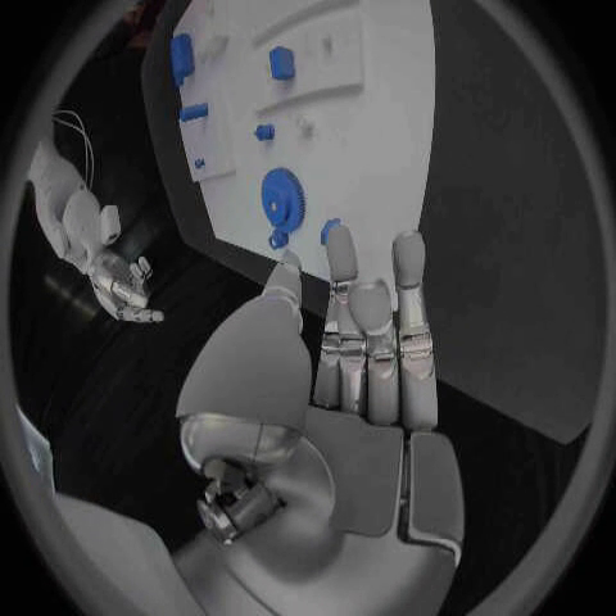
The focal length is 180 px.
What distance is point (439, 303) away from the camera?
0.504ft

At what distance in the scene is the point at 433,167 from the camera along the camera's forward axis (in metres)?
0.098

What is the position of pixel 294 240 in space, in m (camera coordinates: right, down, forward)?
(-0.021, -0.070, 0.220)

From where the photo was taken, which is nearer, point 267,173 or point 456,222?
point 456,222

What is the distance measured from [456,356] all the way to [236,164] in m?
0.349

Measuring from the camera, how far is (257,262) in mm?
315

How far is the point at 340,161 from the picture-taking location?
0.437 feet

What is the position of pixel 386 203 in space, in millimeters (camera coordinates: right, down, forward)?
(66, -72, 132)

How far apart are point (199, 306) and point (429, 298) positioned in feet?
3.570

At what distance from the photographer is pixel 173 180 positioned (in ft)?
1.177

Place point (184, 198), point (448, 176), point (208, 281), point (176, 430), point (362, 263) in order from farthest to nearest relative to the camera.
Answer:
point (208, 281) > point (176, 430) > point (184, 198) > point (362, 263) > point (448, 176)

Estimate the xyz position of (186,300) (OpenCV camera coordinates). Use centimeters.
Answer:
(-79.7, -3.6, 96.2)

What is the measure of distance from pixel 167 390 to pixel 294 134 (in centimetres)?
89.1

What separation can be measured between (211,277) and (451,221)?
1.240 metres

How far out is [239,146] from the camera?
0.179 metres

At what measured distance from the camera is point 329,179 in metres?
0.149

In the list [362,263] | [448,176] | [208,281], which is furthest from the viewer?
[208,281]

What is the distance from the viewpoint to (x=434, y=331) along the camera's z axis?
0.569ft

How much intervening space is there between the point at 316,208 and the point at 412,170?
0.331 feet

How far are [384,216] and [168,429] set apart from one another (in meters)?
0.859

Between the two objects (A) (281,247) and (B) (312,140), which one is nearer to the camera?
(B) (312,140)

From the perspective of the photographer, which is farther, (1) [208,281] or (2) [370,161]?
(1) [208,281]

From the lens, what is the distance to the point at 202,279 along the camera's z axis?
1.095m
